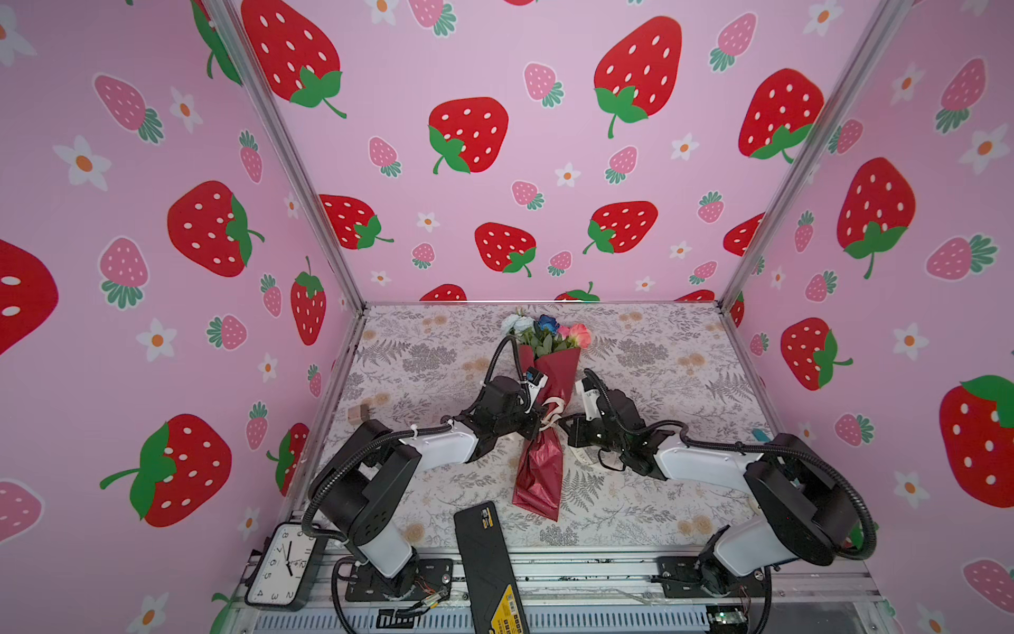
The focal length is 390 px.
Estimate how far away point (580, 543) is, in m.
0.801
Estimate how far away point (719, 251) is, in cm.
113.4
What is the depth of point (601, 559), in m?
0.789
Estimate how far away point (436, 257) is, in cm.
114.9
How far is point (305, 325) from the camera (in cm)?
98.3
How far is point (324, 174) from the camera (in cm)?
95.6
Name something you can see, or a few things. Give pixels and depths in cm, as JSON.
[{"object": "beige ribbon pile", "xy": [554, 418], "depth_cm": 90.4}, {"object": "dark red wrapping paper", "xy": [539, 490], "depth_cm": 82.7}, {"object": "blue fake rose stem", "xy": [546, 322], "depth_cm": 110.1}, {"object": "white fake flower stem", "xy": [519, 324], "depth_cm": 110.5}, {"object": "large pink fake rose stem", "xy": [583, 334], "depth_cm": 110.7}, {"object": "small brown ribbon spool", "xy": [357, 415], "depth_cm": 96.2}]
